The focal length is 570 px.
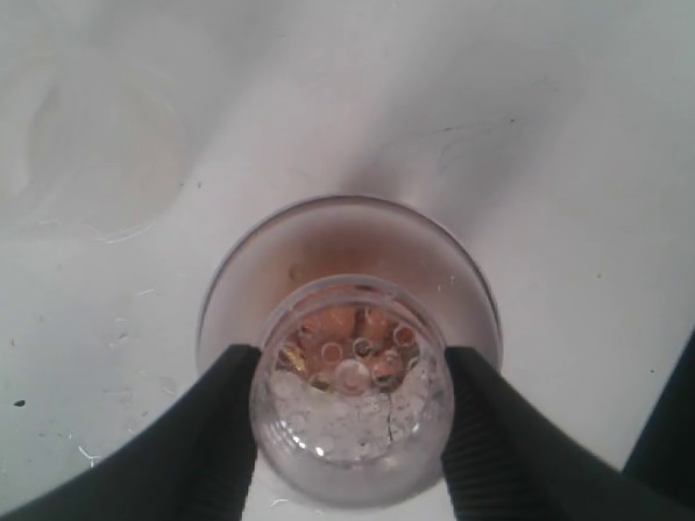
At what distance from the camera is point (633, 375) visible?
289mm

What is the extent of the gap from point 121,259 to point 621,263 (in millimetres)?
249

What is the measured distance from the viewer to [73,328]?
29.7cm

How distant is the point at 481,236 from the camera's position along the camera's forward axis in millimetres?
285

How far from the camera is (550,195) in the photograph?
281 millimetres

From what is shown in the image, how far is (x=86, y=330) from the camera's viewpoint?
297 millimetres

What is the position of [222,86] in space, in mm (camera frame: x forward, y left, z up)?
(282, 62, 87)

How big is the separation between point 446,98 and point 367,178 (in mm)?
55

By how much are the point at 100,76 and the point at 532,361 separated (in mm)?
259

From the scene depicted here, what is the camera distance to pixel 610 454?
0.963 feet

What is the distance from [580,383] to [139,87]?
0.264 meters

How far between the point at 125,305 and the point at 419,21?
20.5 centimetres

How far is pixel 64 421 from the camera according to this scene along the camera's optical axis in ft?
0.991

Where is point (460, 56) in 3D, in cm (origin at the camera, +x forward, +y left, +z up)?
(27.6, -5.5, 10.0)

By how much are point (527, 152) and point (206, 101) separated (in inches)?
6.34

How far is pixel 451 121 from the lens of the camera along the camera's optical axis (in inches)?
10.99

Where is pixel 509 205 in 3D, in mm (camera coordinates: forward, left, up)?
(283, -80, 27)

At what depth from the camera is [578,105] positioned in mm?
276
